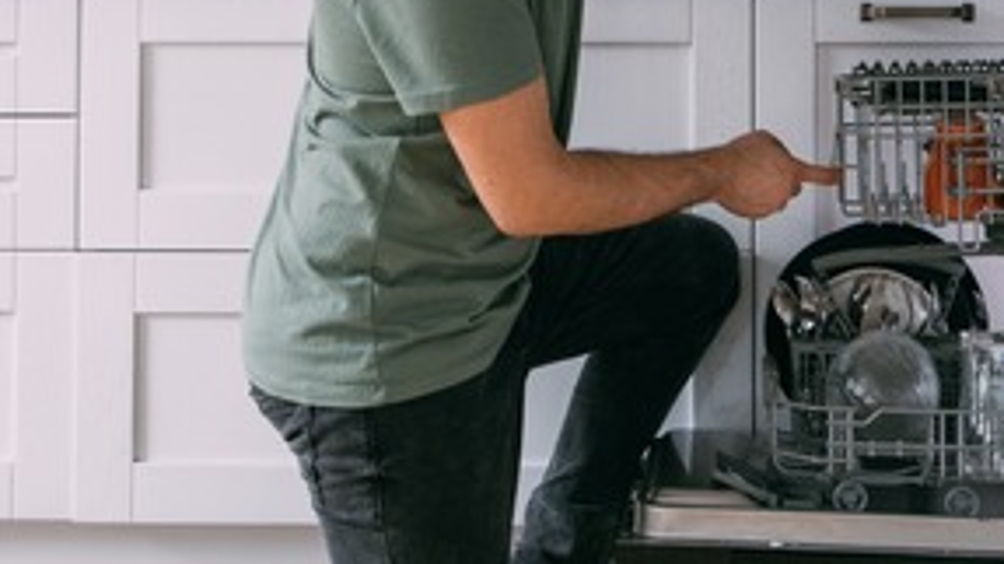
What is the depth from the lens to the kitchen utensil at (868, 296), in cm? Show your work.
Opposite edges: (765, 362), (978, 280)
Actual size across the line of sight ≈ 29.8 cm
Size in the image = √((978 - 765)² + (362 - 280)²) = 228 px
Focal length ≈ 1750 px
Distance from the camera = focal length × actual size / size in the image = 1750 × 29.8 / 228 = 228.7 cm
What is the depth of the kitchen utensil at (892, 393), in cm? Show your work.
Opposite edges: (886, 329), (886, 441)
Actual size across the line of sight ≈ 13.4 cm
Size in the image = 441 - 329 = 112 px
Distance from the camera = focal length × actual size / size in the image = 1750 × 13.4 / 112 = 209.4 cm
